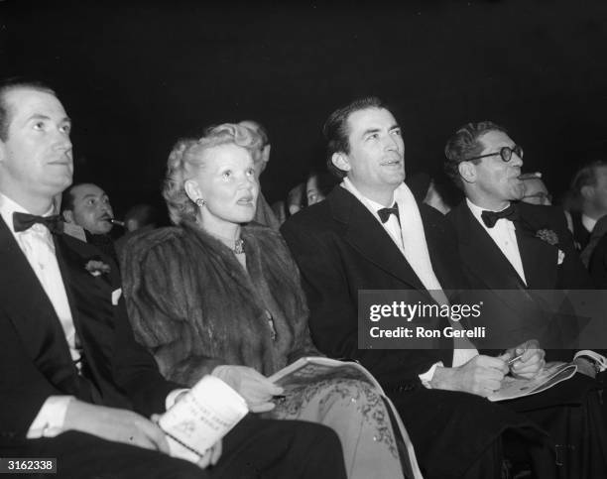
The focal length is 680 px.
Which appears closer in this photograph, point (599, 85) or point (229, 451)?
point (229, 451)

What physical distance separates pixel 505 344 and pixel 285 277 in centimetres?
139

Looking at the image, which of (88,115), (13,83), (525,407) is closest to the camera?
(13,83)

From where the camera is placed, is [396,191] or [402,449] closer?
[402,449]

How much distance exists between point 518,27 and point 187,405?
21.4ft

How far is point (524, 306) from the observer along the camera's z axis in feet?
12.8

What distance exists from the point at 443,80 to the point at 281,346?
510 cm

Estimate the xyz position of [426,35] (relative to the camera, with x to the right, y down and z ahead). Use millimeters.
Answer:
(1300, -2150, 7199)

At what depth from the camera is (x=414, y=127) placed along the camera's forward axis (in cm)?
735

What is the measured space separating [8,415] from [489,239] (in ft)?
9.31

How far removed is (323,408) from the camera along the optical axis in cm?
265

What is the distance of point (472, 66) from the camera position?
24.2 feet

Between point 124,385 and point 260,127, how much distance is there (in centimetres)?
277

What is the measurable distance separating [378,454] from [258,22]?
547cm

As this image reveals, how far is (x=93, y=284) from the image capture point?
2.56 m

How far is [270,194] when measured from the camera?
7164 millimetres

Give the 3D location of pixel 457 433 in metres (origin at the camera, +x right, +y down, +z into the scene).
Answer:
(0.65, 0.82, 2.87)

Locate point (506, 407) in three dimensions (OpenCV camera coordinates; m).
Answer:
(0.90, 0.74, 3.04)

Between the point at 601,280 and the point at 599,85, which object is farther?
the point at 599,85

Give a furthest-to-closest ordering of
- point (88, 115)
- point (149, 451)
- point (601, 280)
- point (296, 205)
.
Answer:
1. point (88, 115)
2. point (296, 205)
3. point (601, 280)
4. point (149, 451)

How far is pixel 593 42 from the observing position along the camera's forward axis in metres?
7.26

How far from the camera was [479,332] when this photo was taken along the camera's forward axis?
3.73m

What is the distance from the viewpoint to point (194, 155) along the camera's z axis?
3189 mm
